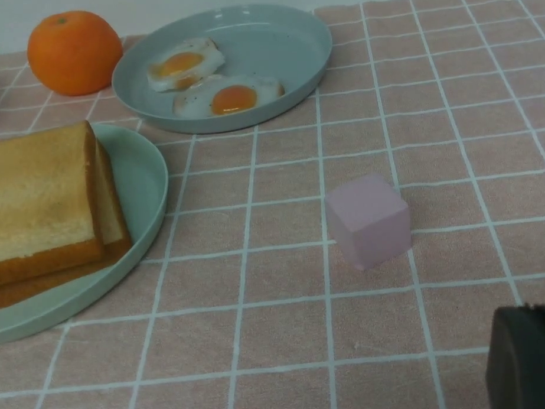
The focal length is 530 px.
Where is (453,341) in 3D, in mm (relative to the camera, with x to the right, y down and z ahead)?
(102, 78, 296)

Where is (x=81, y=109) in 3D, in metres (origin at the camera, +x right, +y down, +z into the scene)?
(-0.191, -0.095, 0.557)

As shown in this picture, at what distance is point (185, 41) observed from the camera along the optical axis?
605mm

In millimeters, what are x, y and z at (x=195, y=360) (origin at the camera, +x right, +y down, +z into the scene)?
(-45, 91, 315)

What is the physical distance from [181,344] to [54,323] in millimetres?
84

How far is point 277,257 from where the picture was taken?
365 mm

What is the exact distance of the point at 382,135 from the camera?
446 mm

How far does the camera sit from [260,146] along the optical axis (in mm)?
459

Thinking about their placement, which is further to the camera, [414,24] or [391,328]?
[414,24]

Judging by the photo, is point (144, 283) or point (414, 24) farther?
point (414, 24)

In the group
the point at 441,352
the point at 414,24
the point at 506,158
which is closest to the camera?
the point at 441,352

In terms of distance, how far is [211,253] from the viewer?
1.232 feet

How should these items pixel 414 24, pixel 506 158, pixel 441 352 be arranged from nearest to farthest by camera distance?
pixel 441 352
pixel 506 158
pixel 414 24

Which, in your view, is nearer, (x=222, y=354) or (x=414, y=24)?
(x=222, y=354)

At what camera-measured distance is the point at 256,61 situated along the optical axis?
557 mm

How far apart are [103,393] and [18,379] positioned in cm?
5.4

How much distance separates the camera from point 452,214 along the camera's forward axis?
1.193ft

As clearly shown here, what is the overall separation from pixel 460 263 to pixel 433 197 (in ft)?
0.205

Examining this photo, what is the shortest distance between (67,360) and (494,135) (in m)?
0.346

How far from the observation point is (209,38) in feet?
1.998

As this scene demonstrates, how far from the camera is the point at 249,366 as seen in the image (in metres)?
0.307

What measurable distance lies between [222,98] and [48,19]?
20.4 cm
